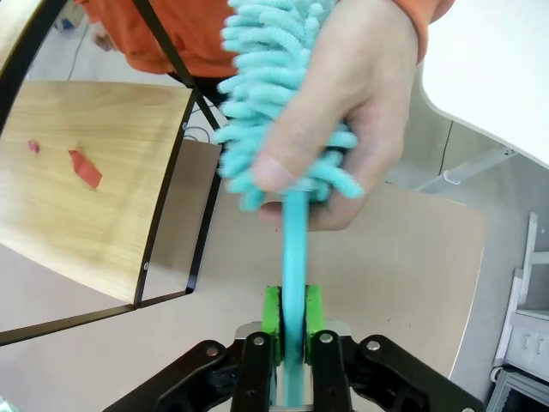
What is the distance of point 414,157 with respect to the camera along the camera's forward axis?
127.4cm

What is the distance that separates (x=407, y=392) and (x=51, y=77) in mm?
2211

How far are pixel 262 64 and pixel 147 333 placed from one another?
1.312 ft

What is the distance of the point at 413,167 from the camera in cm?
126.7

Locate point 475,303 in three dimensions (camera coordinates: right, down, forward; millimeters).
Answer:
(920, 408, 1156)

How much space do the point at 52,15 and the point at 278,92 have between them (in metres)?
0.107

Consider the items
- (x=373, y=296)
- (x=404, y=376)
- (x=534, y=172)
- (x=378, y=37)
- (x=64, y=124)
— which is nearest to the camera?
(x=404, y=376)

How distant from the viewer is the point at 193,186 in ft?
1.370

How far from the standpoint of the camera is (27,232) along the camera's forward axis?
25.6cm

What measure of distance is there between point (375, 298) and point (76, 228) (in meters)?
0.363

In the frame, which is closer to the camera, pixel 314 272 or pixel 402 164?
pixel 314 272

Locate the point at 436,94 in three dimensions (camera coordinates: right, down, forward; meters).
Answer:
(0.263, -0.191, 0.427)

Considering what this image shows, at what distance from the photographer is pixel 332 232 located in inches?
15.76

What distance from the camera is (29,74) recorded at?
1.489 meters

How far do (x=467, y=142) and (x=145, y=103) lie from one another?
1.464 metres

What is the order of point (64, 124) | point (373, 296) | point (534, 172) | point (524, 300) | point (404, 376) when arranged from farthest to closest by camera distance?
point (534, 172), point (524, 300), point (373, 296), point (64, 124), point (404, 376)

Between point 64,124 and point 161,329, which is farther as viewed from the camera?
point 161,329

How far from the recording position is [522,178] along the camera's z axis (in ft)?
3.986

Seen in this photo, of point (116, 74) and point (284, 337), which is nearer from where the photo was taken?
point (284, 337)

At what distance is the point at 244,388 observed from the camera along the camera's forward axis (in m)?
0.075

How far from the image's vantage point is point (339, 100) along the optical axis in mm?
117

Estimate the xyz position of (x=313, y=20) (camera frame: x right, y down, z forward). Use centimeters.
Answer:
(1.9, -9.1, 12.5)

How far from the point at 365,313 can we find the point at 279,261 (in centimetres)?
13.7
